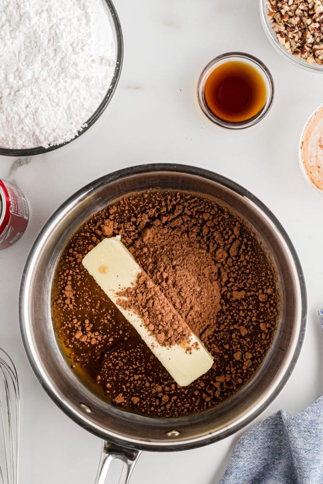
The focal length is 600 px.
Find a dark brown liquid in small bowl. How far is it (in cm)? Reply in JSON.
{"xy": [235, 92], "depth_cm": 47.4}
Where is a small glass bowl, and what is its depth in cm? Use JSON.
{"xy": [247, 61], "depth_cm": 46.2}
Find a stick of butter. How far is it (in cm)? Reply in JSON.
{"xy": [125, 277], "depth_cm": 44.4}
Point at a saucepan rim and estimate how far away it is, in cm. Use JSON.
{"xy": [82, 415], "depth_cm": 43.6}
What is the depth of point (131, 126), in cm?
46.7
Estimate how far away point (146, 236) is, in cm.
44.6
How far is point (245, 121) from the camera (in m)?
0.461
